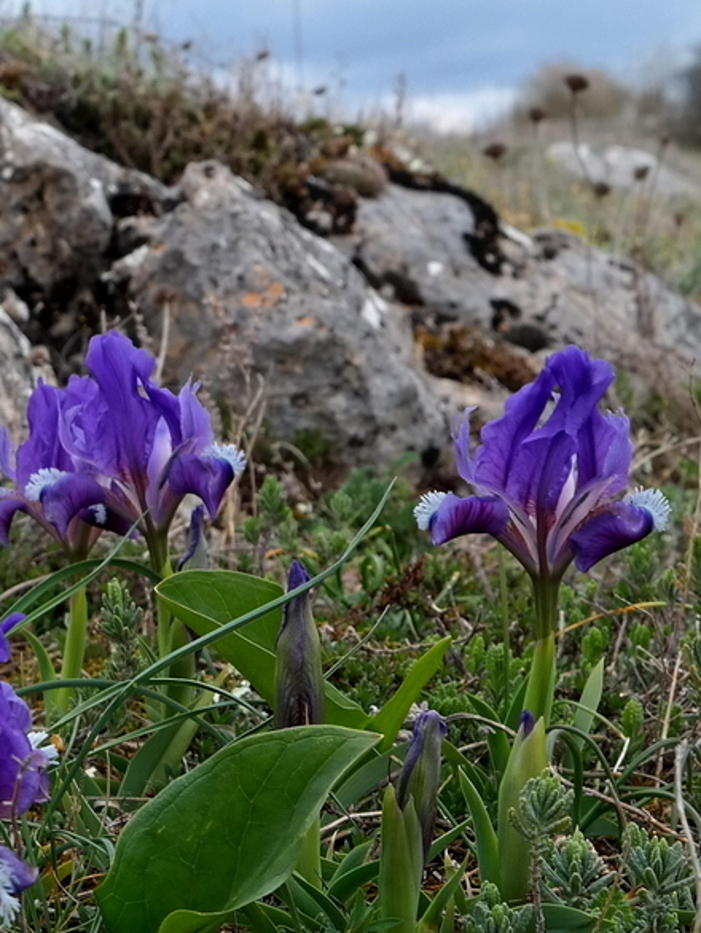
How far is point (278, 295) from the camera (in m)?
0.778
